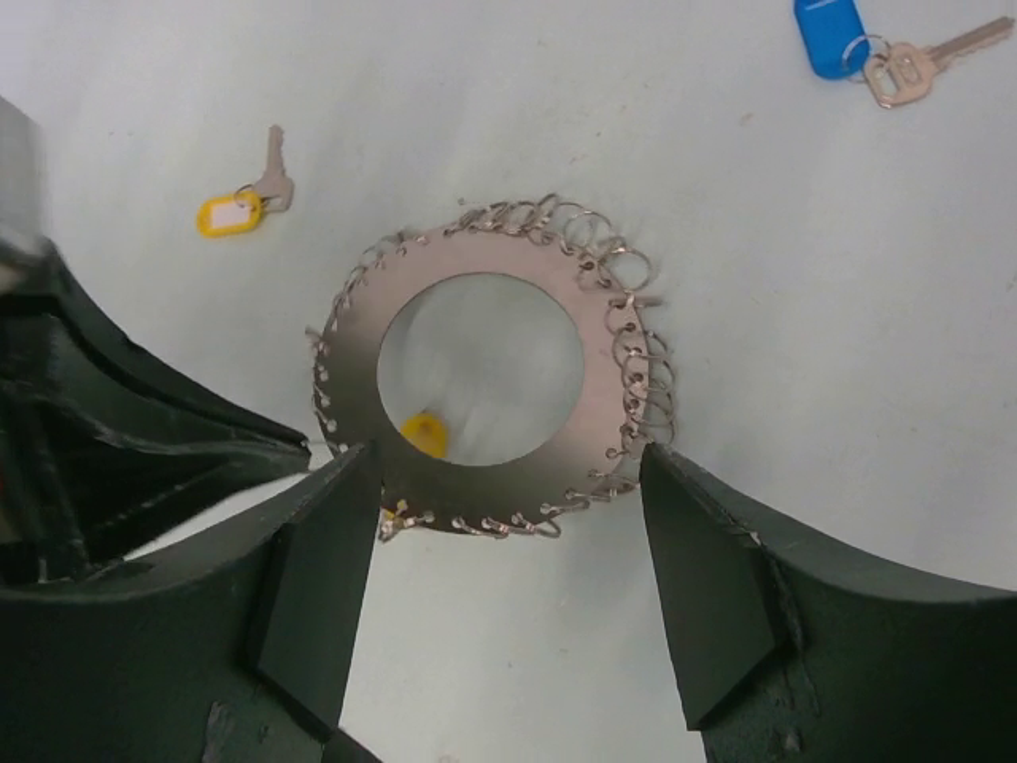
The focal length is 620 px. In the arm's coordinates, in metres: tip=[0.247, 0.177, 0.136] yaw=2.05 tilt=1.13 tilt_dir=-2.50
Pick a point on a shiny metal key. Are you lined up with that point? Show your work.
Shiny metal key: at (901, 72)
Spot straight below the gripper: (601, 480)
Gap right in the picture ≈ 0.127 m
Gap up in the picture ≈ 0.159 m
Picture right, in the arm's axes = (cos(yaw), sin(yaw)) = (cos(2.05), sin(2.05)) = (-0.461, 0.887)
Picture up, in the arm's axes = (-sin(yaw), cos(yaw)) = (-0.887, -0.461)
Move = gap right × picture right + gap up × picture up = 0.127 × (-0.461, 0.887) + 0.159 × (-0.887, -0.461) = (-0.200, 0.039) m
New position = tip + move = (0.247, 0.177) + (-0.200, 0.039) = (0.047, 0.216) m
Distance to move = √((-0.200)² + 0.039²) = 0.204 m
Lined up (within 0.02 m)? 0.204 ≥ 0.02, so no
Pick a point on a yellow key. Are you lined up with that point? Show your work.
Yellow key: at (234, 213)
Spot straight below the gripper: (601, 480)
Gap right in the picture ≈ -0.199 m
Gap up in the picture ≈ 0.152 m
Picture right, in the arm's axes = (cos(yaw), sin(yaw)) = (cos(2.05), sin(2.05)) = (-0.461, 0.887)
Picture up, in the arm's axes = (-sin(yaw), cos(yaw)) = (-0.887, -0.461)
Move = gap right × picture right + gap up × picture up = -0.199 × (-0.461, 0.887) + 0.152 × (-0.887, -0.461) = (-0.043, -0.247) m
New position = tip + move = (0.247, 0.177) + (-0.043, -0.247) = (0.204, -0.070) m
Distance to move = √((-0.043)² + (-0.247)²) = 0.251 m
Lined up (within 0.02 m)? 0.251 ≥ 0.02, so no
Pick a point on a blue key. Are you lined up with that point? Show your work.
Blue key: at (831, 27)
Spot straight below the gripper: (601, 480)
Gap right in the picture ≈ 0.104 m
Gap up in the picture ≈ 0.185 m
Picture right, in the arm's axes = (cos(yaw), sin(yaw)) = (cos(2.05), sin(2.05)) = (-0.461, 0.887)
Picture up, in the arm's axes = (-sin(yaw), cos(yaw)) = (-0.887, -0.461)
Move = gap right × picture right + gap up × picture up = 0.104 × (-0.461, 0.887) + 0.185 × (-0.887, -0.461) = (-0.212, 0.007) m
New position = tip + move = (0.247, 0.177) + (-0.212, 0.007) = (0.035, 0.184) m
Distance to move = √((-0.212)² + 0.007²) = 0.212 m
Lined up (within 0.02 m)? 0.212 ≥ 0.02, so no
